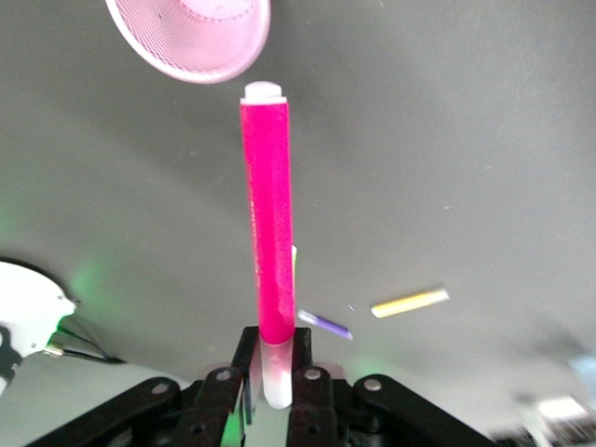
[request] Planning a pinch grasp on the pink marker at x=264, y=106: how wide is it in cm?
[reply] 1.3 centimetres
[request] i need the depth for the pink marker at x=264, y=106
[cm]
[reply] 10.6 centimetres
